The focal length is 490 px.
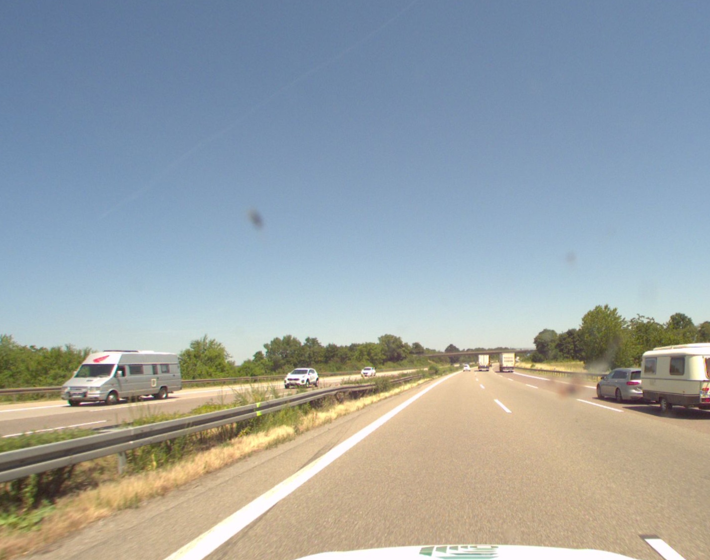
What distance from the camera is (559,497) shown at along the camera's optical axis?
4886 mm

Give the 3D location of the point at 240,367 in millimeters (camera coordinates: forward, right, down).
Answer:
(62937, -13578, 10828)

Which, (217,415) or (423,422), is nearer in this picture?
(217,415)

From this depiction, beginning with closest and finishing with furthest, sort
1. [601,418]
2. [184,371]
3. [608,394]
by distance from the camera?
[601,418], [608,394], [184,371]

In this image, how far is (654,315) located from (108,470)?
6554 cm

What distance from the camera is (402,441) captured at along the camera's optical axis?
9538 millimetres

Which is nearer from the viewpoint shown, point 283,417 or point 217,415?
point 217,415

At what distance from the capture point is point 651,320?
5945 cm

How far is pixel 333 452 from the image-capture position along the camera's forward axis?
28.2ft

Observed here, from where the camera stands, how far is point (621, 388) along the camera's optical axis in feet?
57.4

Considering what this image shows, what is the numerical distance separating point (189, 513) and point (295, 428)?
21.0ft

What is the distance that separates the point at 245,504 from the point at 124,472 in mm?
2724

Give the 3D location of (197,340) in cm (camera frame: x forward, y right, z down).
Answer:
(5799, -1676, 697)

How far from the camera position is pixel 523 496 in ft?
16.4

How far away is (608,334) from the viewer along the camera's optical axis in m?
52.4

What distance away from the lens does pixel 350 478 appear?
6.46 meters

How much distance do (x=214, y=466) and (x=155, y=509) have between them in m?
2.18

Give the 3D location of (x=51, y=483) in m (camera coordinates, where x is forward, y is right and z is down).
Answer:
(6.94, -3.89, 2.68)

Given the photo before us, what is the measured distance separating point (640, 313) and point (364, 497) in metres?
67.6

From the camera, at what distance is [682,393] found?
12119 millimetres

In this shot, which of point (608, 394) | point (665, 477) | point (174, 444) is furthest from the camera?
point (608, 394)

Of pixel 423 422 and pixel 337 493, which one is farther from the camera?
pixel 423 422

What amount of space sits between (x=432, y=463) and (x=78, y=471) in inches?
181
